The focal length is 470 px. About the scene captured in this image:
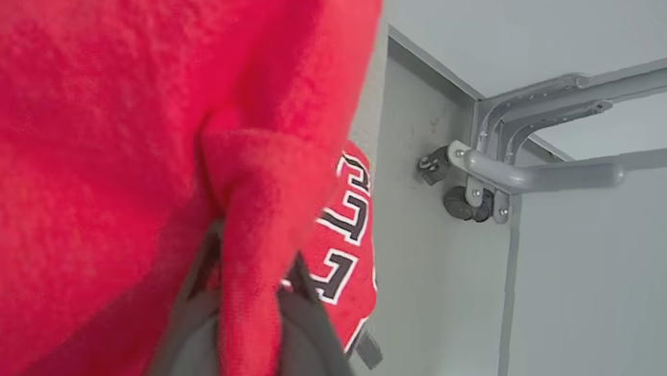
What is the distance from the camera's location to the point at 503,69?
858 millimetres

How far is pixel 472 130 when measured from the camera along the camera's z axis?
0.91 metres

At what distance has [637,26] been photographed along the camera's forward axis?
0.73m

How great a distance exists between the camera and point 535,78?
0.87m

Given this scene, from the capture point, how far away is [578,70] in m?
0.84

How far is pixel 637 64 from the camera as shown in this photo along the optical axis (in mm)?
809

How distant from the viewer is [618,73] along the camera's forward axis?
0.82m

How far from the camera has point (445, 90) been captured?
880 mm

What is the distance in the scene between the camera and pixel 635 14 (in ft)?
2.35
